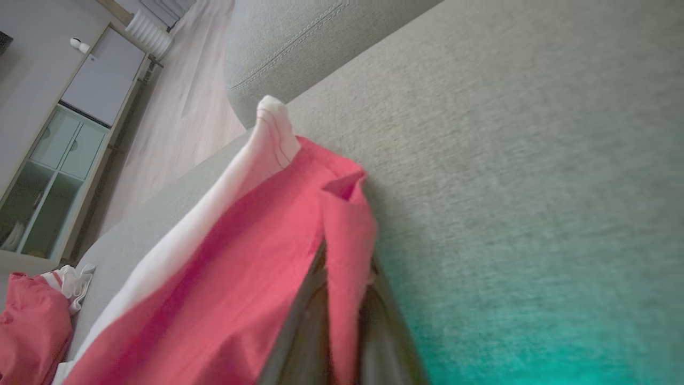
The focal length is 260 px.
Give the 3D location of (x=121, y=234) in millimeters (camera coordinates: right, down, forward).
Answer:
(-271, 25, 315)

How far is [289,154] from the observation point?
142mm

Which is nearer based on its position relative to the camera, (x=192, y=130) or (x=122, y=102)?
(x=192, y=130)

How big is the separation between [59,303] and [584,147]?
454 mm

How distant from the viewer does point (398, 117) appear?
0.413 ft

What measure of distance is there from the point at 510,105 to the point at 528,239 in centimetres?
5.3

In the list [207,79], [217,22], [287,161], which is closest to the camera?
[287,161]

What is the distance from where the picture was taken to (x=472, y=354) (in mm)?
73

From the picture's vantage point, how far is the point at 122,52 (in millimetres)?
2115

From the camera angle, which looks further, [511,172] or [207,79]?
[207,79]

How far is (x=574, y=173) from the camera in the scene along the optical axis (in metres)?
0.08

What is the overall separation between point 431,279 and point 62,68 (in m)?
3.22

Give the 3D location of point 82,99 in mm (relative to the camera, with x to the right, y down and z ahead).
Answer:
(-1811, -795, 1744)

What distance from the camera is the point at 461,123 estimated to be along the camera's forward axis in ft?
0.34

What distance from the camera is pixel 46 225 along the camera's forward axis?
1.48m

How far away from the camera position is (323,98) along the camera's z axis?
17.7 centimetres

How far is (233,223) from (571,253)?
0.14 meters

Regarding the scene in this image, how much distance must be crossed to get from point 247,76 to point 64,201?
2.00 metres

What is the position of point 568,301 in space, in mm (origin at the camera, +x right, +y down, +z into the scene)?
(59, 23, 66)

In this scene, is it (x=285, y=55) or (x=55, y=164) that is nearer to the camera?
(x=285, y=55)

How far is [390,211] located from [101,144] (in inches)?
97.04

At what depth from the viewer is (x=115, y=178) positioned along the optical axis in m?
1.93

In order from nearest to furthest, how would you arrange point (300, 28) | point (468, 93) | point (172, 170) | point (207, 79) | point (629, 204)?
point (629, 204) → point (468, 93) → point (300, 28) → point (172, 170) → point (207, 79)
